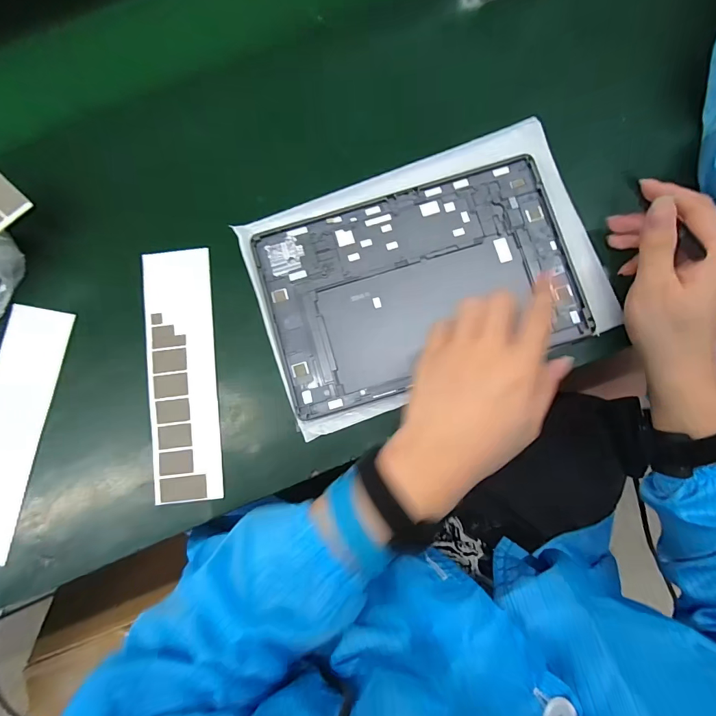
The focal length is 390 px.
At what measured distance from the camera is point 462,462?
0.769 feet

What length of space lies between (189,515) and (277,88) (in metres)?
0.385

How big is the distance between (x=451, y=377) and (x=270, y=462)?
175 millimetres

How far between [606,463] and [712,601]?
0.176m

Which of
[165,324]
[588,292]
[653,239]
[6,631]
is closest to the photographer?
[653,239]

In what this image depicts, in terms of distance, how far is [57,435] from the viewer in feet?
1.166

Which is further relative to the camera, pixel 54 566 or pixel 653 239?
pixel 54 566

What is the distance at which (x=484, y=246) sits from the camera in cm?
33.8

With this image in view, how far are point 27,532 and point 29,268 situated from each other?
22.9 cm

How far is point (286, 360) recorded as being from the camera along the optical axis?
1.099 ft

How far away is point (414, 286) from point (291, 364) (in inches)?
4.90

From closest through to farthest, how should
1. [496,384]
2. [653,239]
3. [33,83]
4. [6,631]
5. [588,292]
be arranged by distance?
[496,384], [653,239], [588,292], [33,83], [6,631]

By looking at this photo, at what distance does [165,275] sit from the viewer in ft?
1.191

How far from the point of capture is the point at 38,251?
1.216 ft

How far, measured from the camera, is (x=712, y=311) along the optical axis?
10.13 inches

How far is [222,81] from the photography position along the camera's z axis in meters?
0.362

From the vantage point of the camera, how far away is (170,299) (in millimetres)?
359

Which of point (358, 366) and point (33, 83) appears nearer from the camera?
point (358, 366)

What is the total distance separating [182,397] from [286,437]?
0.096 metres

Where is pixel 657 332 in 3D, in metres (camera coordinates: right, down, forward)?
(0.216, -0.018, 0.271)

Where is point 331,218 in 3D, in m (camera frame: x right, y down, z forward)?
(-0.023, -0.122, 0.353)

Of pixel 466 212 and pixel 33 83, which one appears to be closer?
pixel 466 212

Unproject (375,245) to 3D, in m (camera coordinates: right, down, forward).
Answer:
(0.016, -0.097, 0.346)
